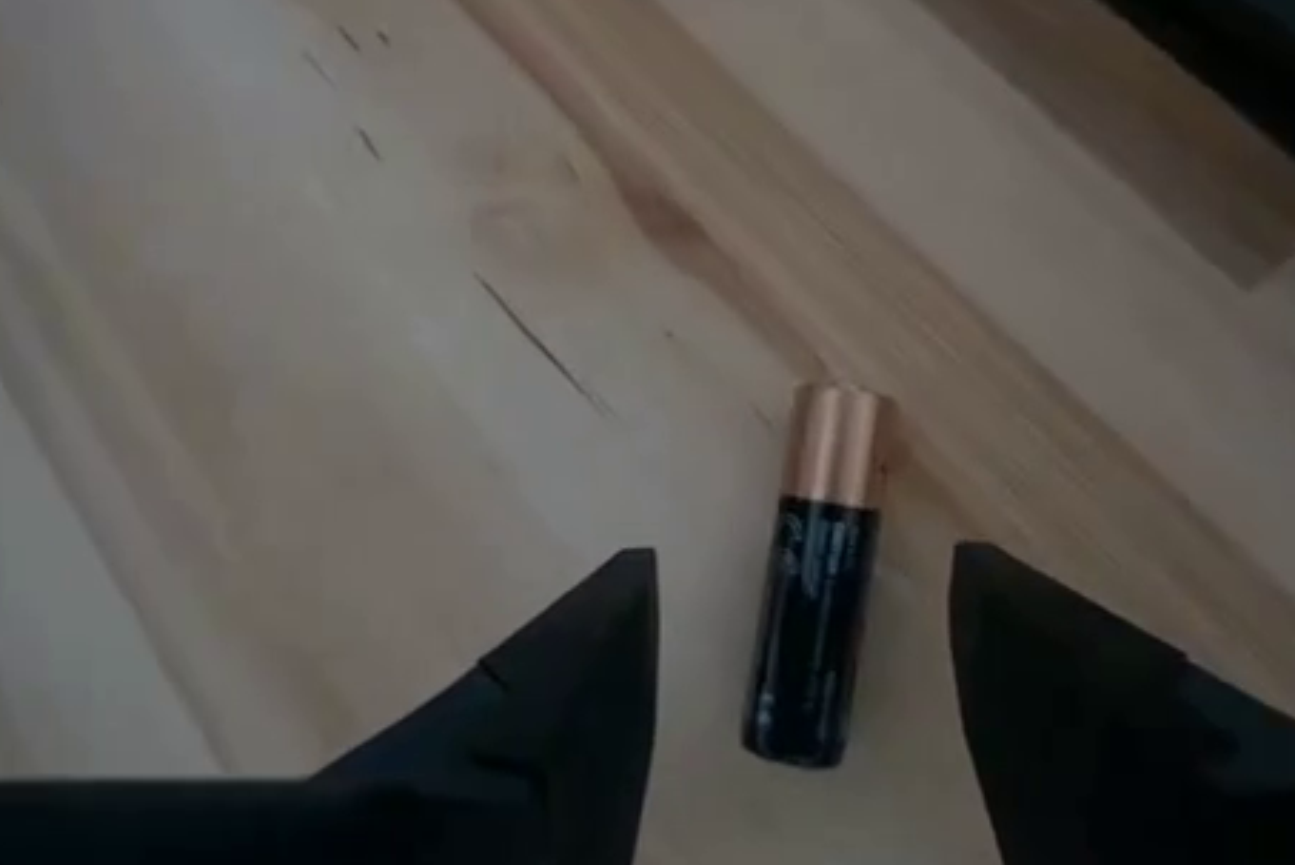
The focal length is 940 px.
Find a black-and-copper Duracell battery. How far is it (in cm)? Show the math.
Pixel: (822, 546)
Endpoints: (789, 764), (848, 386)
Span in the image = √((848 - 789)² + (764 - 386)²) = 383 px
Physical span ≈ 4.9 cm
Depth = focal length · physical span / span in the image = 940 · 4.9 / 383 = 12.0 cm
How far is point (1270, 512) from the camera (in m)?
0.114
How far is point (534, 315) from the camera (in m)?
0.149
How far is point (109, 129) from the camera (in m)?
0.183
